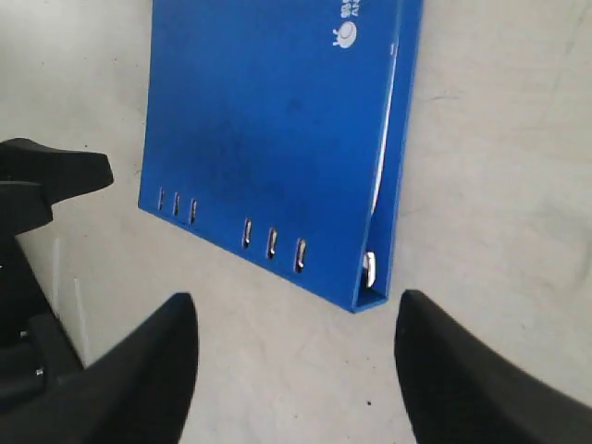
Prompt: Looking at this photo, what's the depth of the spot at pixel <262, 248>? Round it.
Response: The spot at pixel <262, 248> sits about 0.22 meters away.

Prompt: What's the distance from my viewpoint to the spot at pixel <109, 191>? Round it.
Response: Maybe 0.42 meters.

Prompt: Check which of the spot at pixel <143, 281> and the spot at pixel <457, 158> is farther from the camera.
Response: That would be the spot at pixel <143, 281>.

Prompt: checking depth order, the spot at pixel <279, 318> or the spot at pixel <538, 219> nearer the camera?
Response: That would be the spot at pixel <538, 219>.

